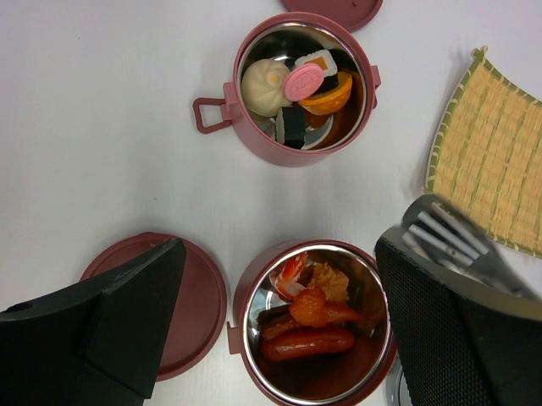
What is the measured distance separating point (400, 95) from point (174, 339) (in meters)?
0.391

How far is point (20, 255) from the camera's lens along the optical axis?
12.34 inches

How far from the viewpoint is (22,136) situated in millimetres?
322

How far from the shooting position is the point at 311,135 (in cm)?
37.6

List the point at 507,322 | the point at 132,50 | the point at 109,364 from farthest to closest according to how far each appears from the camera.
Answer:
1. the point at 132,50
2. the point at 109,364
3. the point at 507,322

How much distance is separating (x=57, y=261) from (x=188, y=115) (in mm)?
197

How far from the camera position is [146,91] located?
1.148 ft

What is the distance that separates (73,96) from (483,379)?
0.393 metres

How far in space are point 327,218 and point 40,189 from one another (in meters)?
0.299

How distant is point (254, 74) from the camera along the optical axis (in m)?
0.339

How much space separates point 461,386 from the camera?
0.079 metres

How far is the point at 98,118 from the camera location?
0.338 m

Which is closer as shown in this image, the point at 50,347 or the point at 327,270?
the point at 50,347

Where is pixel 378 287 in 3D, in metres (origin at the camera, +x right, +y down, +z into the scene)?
(0.095, 0.077, 0.303)

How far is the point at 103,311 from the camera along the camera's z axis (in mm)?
84

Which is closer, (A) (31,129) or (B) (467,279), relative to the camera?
(B) (467,279)

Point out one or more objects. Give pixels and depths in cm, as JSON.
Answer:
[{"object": "yellow mat", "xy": [491, 161], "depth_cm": 43.4}]

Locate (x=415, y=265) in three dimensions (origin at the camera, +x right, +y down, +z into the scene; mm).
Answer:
(46, 20, 107)
